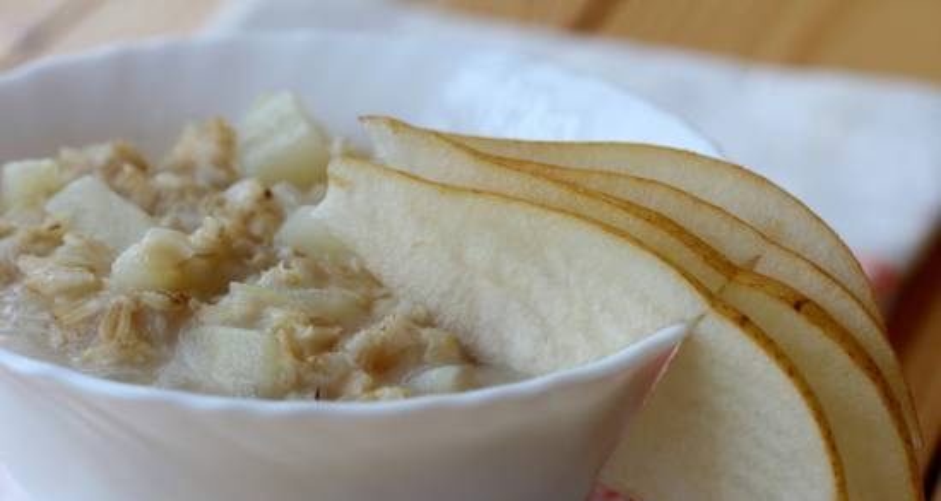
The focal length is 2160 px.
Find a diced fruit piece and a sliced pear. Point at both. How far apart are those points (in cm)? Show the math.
Diced fruit piece: pixel (236, 361), depth ~ 31.6 cm
Sliced pear: pixel (750, 257), depth ~ 31.9 cm
Offset across the image ~ 7.7 cm
Depth offset = 31.9 - 31.6 = 0.3 cm
Total distance = sqrt(offset across the image**2 + depth offset**2) = sqrt(7.7**2 + 0.3**2) = 7.7 cm
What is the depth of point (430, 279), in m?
0.34
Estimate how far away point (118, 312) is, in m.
0.32
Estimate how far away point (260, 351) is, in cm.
31.5
